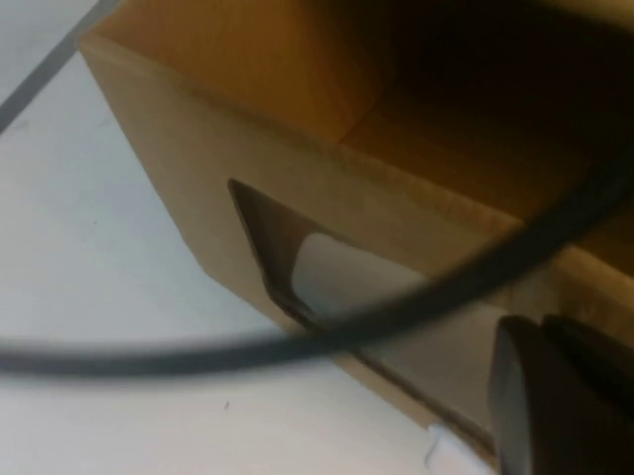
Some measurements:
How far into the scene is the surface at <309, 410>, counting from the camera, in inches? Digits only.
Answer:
15.7
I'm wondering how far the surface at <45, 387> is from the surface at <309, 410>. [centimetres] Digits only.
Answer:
19.4
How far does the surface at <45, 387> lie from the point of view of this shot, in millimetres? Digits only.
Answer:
434
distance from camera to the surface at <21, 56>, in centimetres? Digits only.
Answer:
66.8
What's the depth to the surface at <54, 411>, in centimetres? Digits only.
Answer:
42.3
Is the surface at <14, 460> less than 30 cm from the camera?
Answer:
no
